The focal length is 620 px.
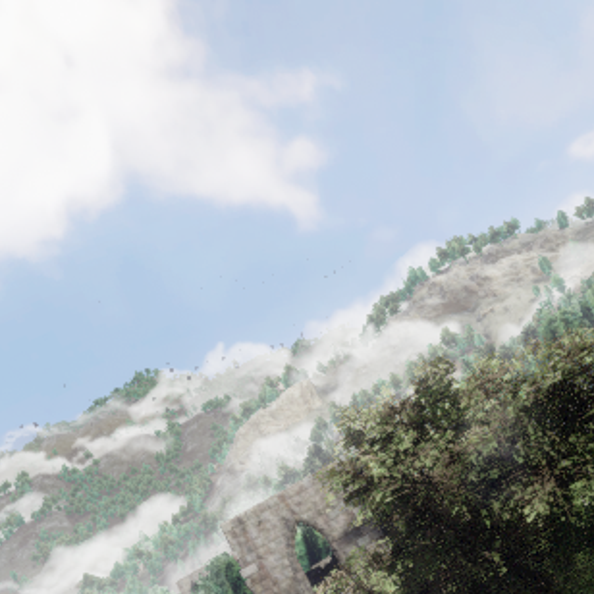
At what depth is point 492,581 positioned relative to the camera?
11.2 metres

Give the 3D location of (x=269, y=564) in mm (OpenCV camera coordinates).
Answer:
(-1057, 11416, 25316)

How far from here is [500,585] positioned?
39.3 feet

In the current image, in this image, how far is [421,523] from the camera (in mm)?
11438

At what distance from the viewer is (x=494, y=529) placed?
10903 mm

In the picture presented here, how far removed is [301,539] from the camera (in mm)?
44200

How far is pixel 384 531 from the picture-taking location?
2527 cm

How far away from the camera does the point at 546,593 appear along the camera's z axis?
11.0 m

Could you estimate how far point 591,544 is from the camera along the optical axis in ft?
35.3

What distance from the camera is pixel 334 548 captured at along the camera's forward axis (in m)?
24.8
